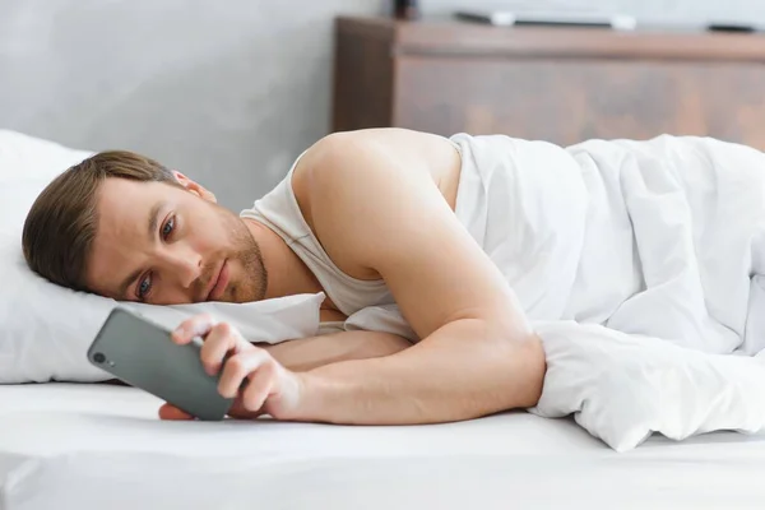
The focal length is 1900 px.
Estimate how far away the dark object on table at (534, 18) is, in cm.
297.0
